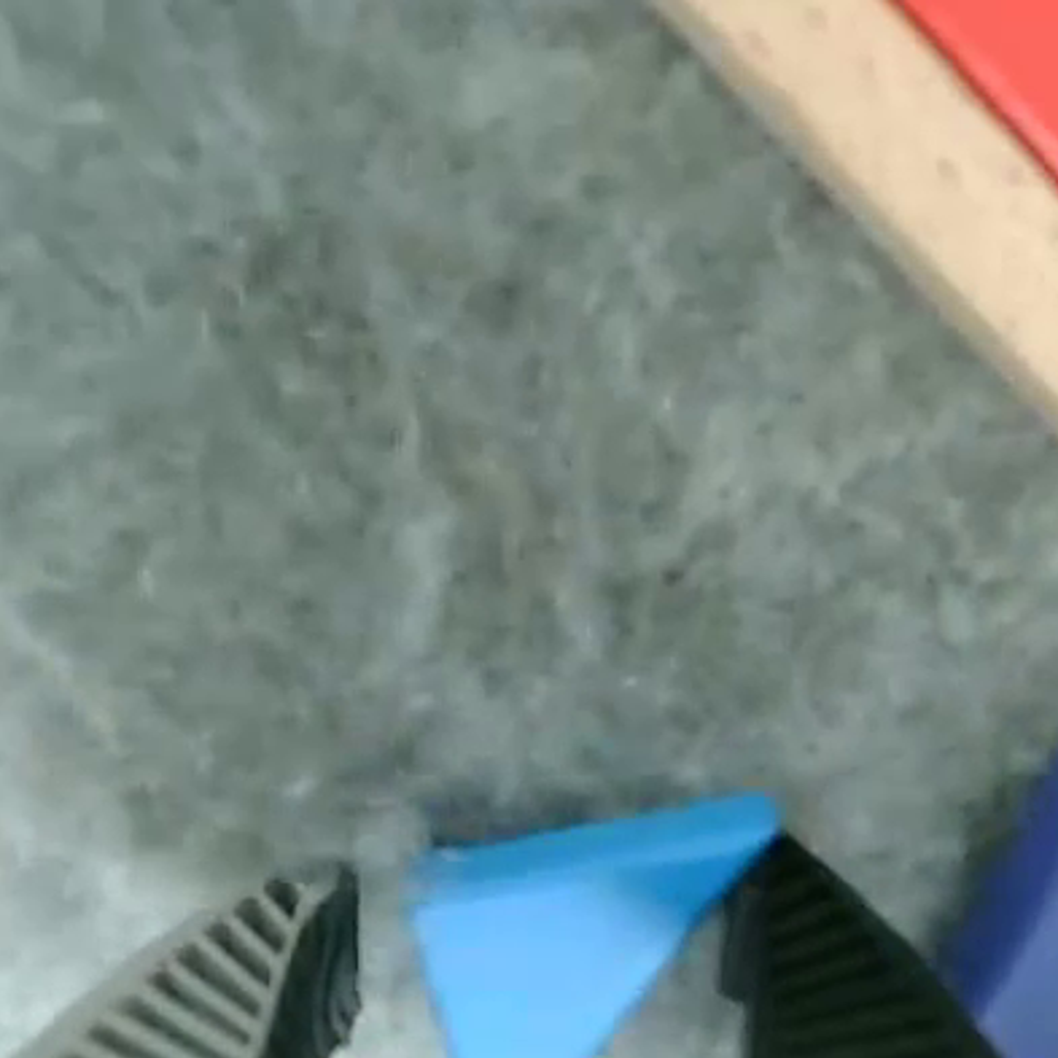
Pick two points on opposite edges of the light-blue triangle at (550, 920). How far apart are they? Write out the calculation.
Real size ≈ 2.3 cm
Edge pixels: (457, 845), (643, 995)
Size in the image = √((643 − 457)² + (995 − 845)²) = 239 px
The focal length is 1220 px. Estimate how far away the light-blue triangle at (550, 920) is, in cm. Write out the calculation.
Depth = focal length × real size / size in the image = 1220 × 2.3 / 239 = 11.7 cm
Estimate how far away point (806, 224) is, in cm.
9.6
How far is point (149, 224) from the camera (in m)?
0.095
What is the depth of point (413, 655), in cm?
11.0
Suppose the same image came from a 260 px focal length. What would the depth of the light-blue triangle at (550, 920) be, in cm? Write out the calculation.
Depth = focal length × real size / size in the image = 260 × 2.3 / 239 = 2.5 cm
